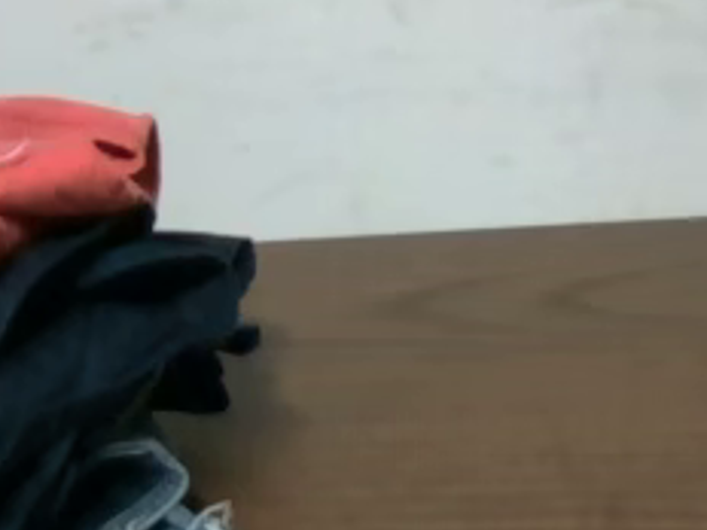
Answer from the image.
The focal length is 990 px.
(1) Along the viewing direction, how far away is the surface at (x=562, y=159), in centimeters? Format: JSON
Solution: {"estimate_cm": 58.6}
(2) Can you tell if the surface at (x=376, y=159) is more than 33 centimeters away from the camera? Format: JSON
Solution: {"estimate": true}
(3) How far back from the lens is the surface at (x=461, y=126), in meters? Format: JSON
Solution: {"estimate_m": 0.585}
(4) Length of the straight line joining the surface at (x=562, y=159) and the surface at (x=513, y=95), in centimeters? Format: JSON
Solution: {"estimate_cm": 4.8}
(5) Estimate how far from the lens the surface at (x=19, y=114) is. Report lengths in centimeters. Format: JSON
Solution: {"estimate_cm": 36.5}
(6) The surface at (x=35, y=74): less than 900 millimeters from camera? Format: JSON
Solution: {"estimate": true}
